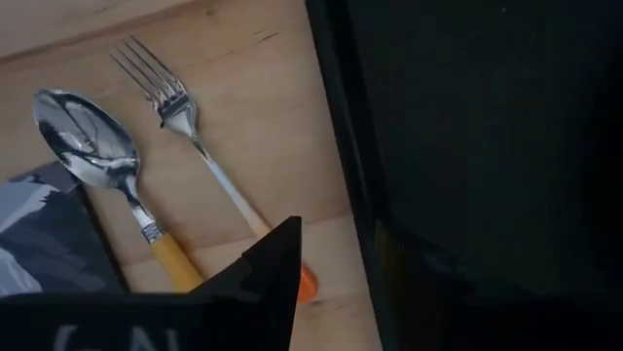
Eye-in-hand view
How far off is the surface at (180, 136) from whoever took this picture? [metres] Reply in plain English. Approximately 0.176 metres.
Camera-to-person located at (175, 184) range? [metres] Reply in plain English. I can't answer that: there isn't a person in the photo.
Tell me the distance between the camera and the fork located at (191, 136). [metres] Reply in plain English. Its depth is about 0.175 metres.
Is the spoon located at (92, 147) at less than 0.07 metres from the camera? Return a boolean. false
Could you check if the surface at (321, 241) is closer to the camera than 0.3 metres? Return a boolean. true
